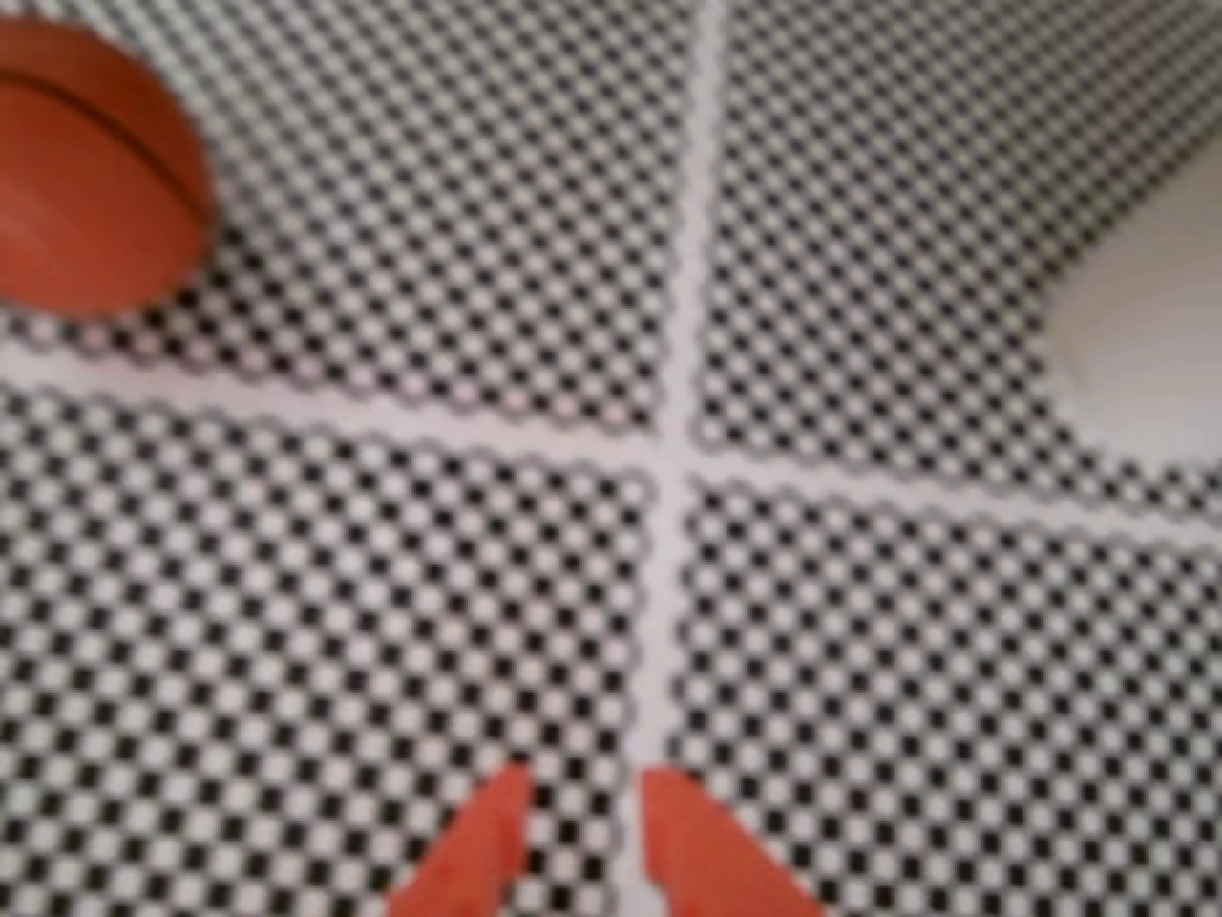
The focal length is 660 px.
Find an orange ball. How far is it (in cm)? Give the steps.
Position in the image: (107, 205)
Edges: (107, 44), (107, 314)
Size in pixels = 314 - 44 = 270 px
Real size ≈ 5.0 cm
Distance = focal length × real size / size in pixels = 660 × 5.0 / 270 = 12.2 cm
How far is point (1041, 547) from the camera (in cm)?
17.6
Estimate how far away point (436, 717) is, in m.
0.16
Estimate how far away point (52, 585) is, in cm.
14.5
